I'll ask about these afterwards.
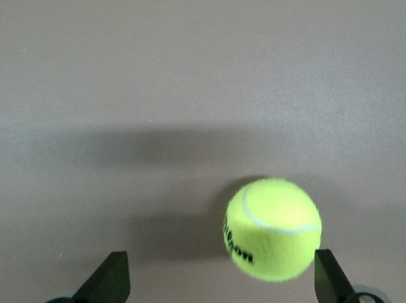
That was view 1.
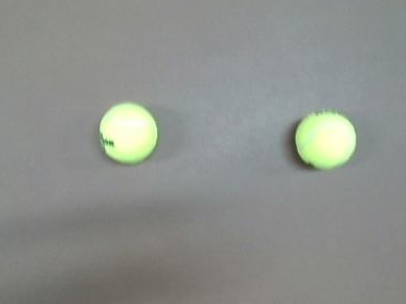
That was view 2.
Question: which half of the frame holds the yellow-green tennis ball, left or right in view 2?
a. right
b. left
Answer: b.

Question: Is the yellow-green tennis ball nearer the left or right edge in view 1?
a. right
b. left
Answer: a.

